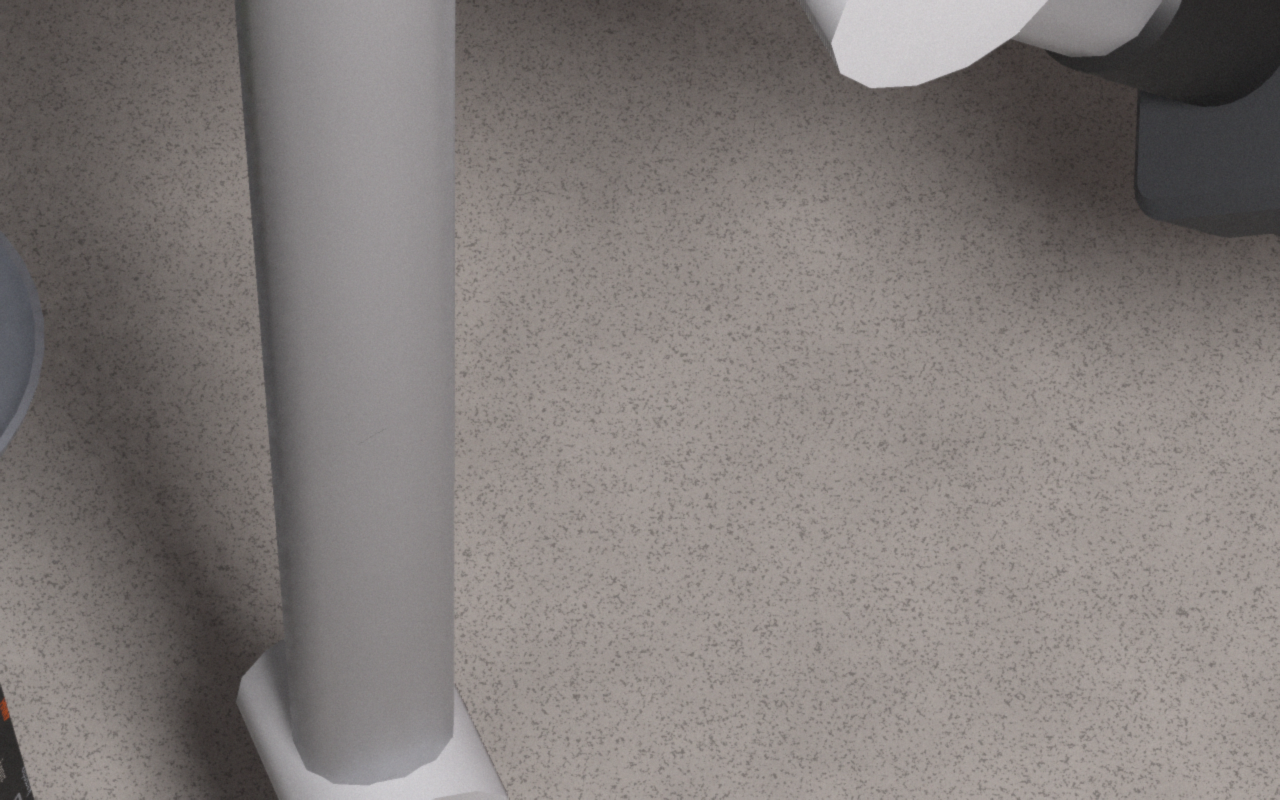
**How far is the spot at (x=320, y=170) from me, looking through this camera?**
2.4 feet.

**Determine the distance from the spot at (x=587, y=278) to the spot at (x=27, y=394).**
0.6 feet.

**Would you say the spot at (x=587, y=278) lies more than 1.7 feet from where the camera is? Answer yes or no.**
Yes.

**Do you think the spot at (x=27, y=394) or the spot at (x=1170, y=81) is closer to the camera?**
The spot at (x=1170, y=81).

